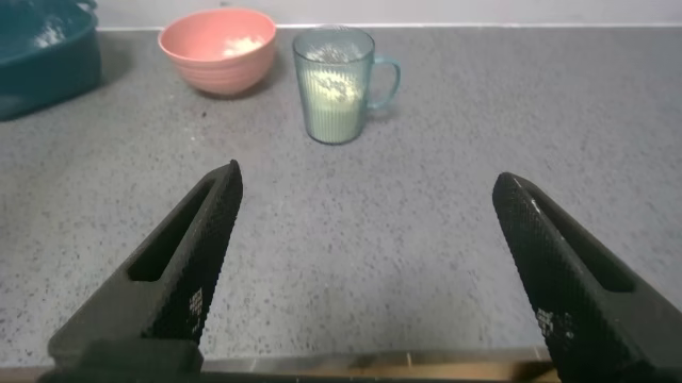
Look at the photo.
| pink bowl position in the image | (218, 48) |
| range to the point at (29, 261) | 31 centimeters |
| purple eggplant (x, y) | no purple eggplant in view |
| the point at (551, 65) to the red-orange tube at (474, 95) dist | no red-orange tube in this image |
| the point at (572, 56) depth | 56 centimeters |
